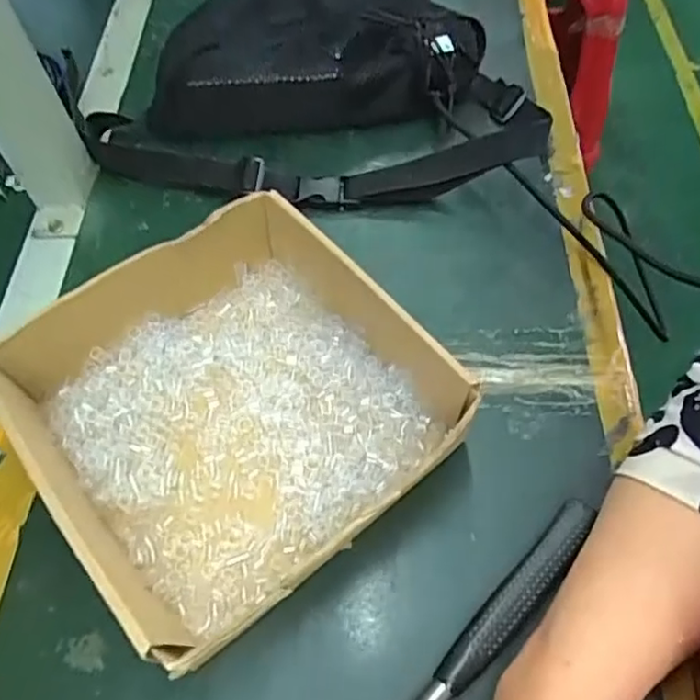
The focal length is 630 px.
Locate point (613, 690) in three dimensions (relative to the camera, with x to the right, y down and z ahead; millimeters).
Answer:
(118, 153, 272)

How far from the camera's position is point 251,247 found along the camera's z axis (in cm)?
43.6

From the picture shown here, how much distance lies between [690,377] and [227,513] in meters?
0.271

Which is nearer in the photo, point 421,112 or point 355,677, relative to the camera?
point 355,677

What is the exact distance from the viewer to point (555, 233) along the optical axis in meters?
0.466

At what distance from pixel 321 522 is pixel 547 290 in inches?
9.20

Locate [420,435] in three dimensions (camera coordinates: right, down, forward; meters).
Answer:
(0.043, 0.053, 0.380)

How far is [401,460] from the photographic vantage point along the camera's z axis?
37.1cm

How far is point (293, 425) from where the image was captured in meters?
0.383

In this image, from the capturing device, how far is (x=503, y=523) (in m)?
0.365

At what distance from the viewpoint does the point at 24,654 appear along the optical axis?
331mm

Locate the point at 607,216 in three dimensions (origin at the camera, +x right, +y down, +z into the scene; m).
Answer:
(0.215, -0.111, 0.517)

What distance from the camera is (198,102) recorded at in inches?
19.81

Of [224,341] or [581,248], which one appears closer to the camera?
[224,341]

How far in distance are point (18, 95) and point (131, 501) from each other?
27.5 cm

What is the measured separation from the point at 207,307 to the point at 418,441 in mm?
169

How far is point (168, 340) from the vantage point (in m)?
0.409

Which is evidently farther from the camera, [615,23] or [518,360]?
[615,23]

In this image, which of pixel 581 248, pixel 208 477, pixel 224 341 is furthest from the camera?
pixel 581 248

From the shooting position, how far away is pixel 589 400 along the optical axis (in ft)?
1.316

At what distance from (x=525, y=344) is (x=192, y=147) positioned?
309mm

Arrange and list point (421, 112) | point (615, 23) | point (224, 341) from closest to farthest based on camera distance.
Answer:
1. point (224, 341)
2. point (421, 112)
3. point (615, 23)

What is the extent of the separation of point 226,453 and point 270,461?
28 millimetres
